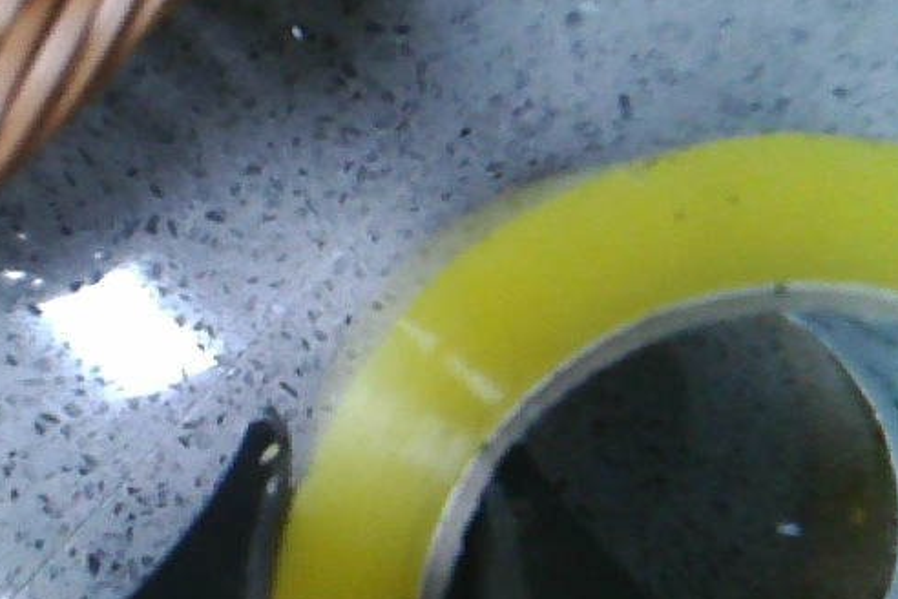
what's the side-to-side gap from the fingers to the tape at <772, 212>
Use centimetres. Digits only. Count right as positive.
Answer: 4.1
